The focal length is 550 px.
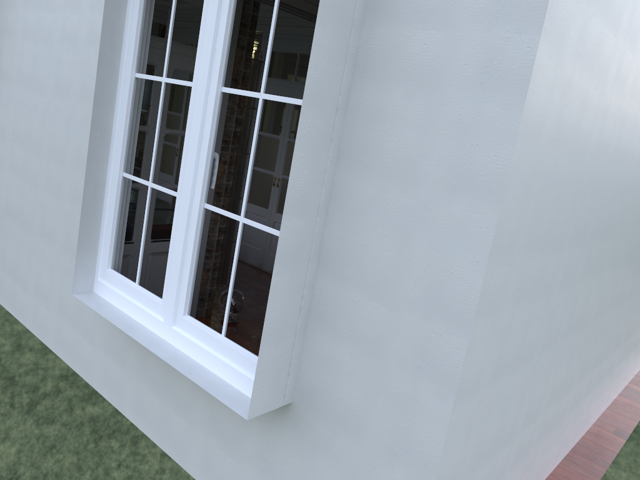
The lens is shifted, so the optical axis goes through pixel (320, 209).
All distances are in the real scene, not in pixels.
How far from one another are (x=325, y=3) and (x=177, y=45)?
244cm

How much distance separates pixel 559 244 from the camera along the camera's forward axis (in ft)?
7.91

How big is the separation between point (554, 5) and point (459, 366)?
1.22 m

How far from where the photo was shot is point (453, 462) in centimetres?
206

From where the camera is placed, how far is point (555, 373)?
9.62 ft

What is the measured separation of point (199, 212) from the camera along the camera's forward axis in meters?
2.62

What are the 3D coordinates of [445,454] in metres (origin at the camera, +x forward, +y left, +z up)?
(1.97, -0.45, -0.87)

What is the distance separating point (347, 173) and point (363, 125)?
200mm

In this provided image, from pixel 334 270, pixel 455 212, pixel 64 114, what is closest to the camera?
pixel 455 212

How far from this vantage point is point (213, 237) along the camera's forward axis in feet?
15.7

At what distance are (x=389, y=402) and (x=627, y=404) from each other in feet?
12.0

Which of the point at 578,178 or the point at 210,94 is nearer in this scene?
the point at 578,178

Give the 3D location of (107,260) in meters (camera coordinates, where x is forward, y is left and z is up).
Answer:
(3.16, 1.21, -0.29)

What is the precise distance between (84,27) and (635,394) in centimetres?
538

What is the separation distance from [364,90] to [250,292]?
400cm

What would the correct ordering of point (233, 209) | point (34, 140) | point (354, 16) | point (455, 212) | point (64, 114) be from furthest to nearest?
point (233, 209), point (34, 140), point (64, 114), point (354, 16), point (455, 212)

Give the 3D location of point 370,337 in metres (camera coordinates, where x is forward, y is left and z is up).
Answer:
(2.14, -0.19, -0.49)

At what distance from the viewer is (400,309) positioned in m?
2.05

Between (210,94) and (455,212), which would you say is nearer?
(455,212)

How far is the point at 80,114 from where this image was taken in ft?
11.8

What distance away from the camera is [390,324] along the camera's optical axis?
207 centimetres

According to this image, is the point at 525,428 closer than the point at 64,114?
Yes

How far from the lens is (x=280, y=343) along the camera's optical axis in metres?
2.24
